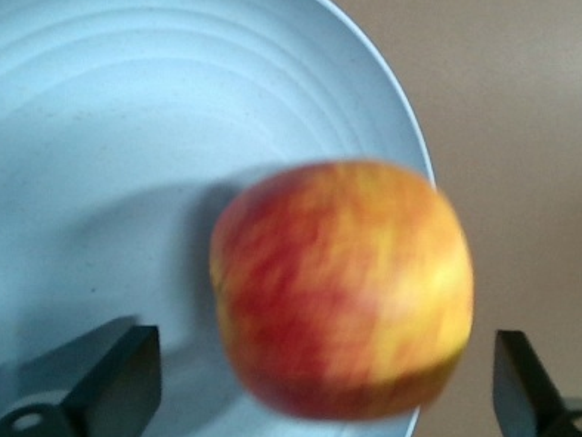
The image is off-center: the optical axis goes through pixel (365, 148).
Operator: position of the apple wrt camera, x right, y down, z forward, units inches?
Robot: (-0.2, 1.2, 5.2)
